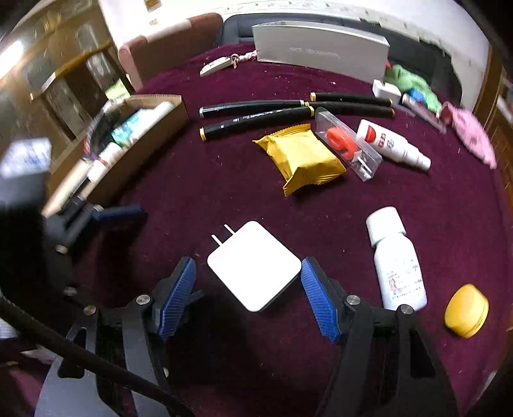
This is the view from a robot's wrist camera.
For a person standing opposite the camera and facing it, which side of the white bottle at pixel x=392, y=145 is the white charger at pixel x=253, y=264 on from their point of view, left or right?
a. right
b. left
a
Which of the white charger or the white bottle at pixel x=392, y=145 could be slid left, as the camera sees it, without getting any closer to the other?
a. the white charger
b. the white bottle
a
